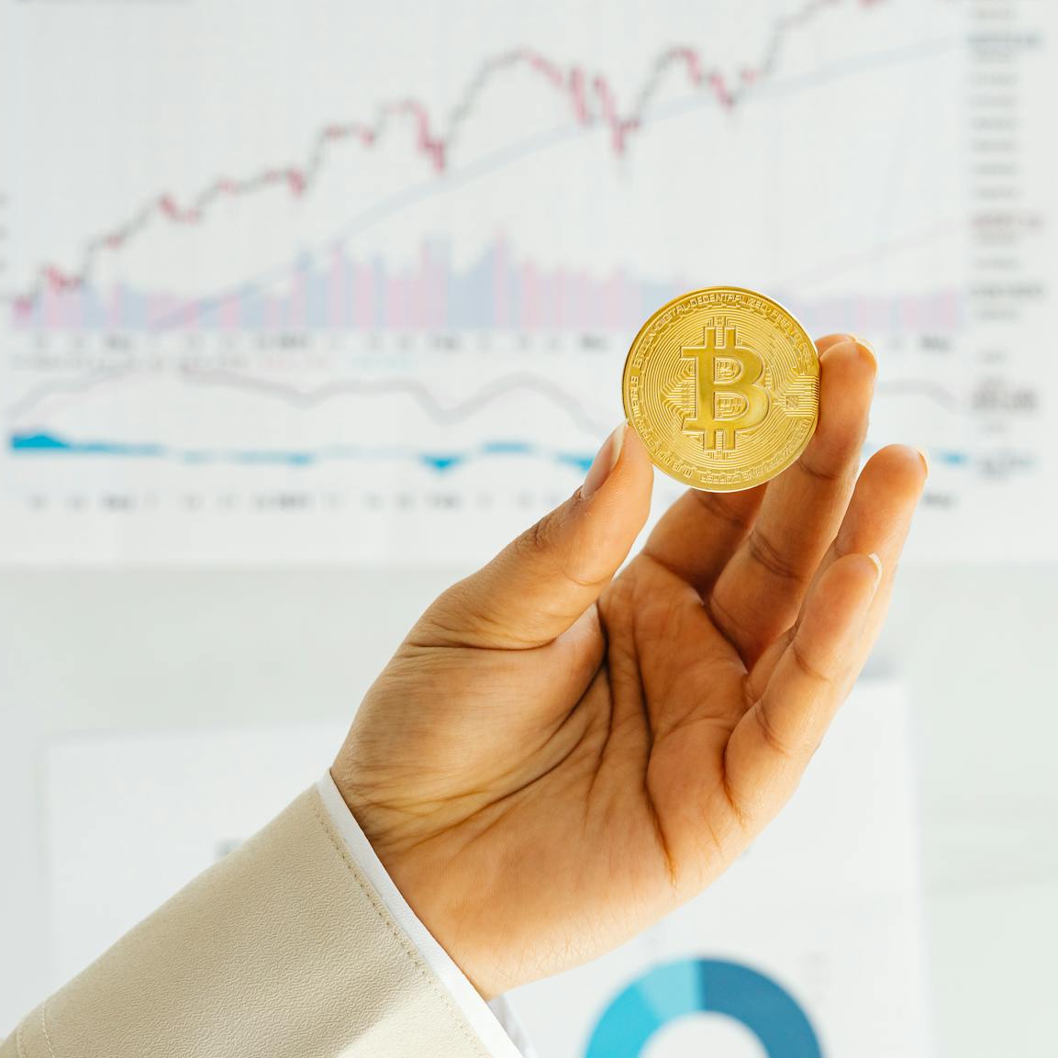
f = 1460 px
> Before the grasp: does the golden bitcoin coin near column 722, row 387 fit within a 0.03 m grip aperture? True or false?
false
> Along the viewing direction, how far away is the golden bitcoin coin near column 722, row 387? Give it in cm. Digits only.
28.5
